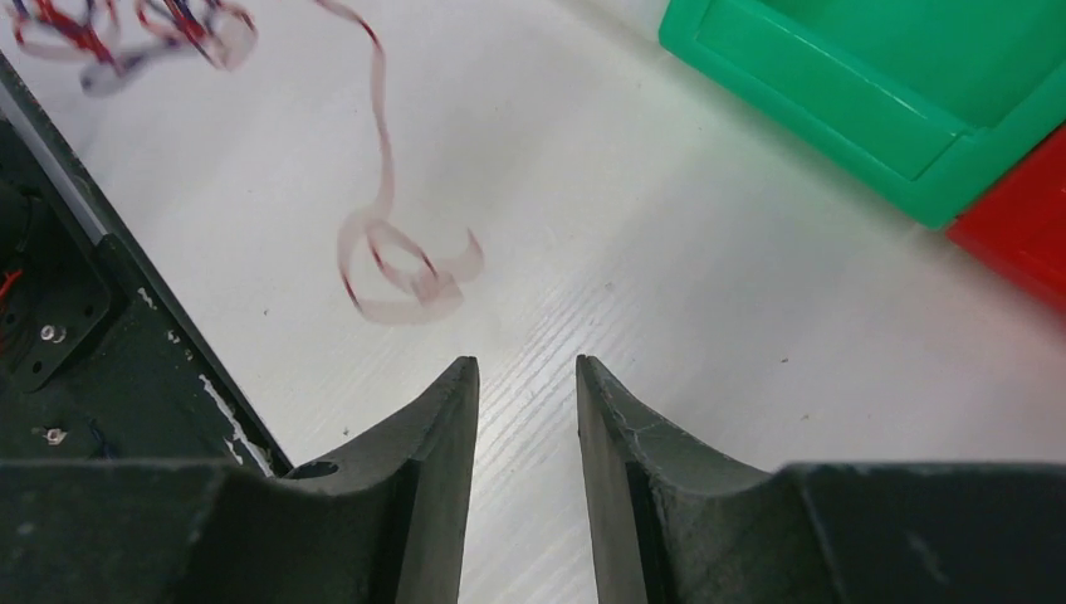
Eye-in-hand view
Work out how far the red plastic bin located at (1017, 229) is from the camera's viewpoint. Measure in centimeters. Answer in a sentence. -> Seen from the camera, the red plastic bin located at (1017, 229) lies at a depth of 15.3 centimeters.
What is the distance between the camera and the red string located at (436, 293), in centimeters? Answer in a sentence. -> The estimated depth of the red string located at (436, 293) from the camera is 24.0 centimeters.
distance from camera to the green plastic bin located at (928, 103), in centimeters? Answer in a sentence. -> The camera is separated from the green plastic bin located at (928, 103) by 16.0 centimeters.
